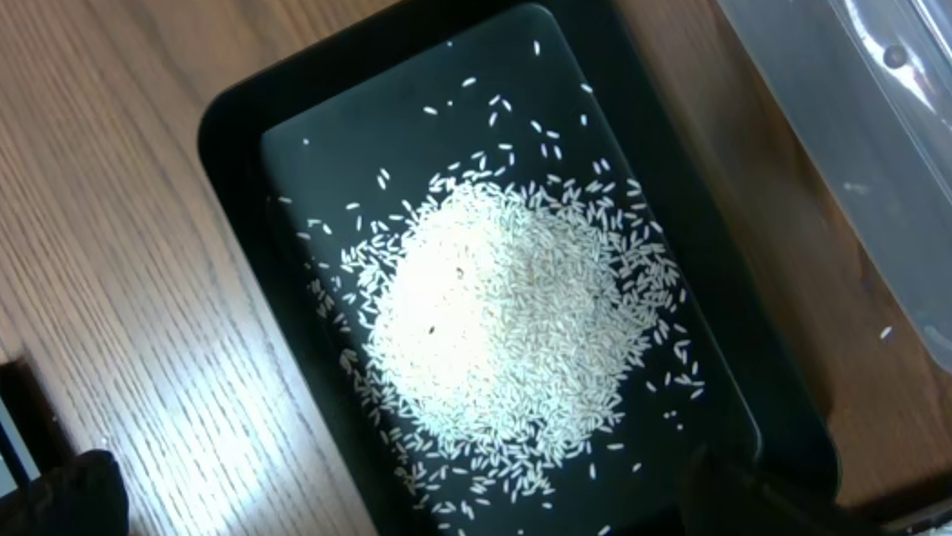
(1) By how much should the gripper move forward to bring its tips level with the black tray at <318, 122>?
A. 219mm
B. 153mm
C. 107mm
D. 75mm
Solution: A
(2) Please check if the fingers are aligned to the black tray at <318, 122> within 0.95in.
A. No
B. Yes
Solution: A
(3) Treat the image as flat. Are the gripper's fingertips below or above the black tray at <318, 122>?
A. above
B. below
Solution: B
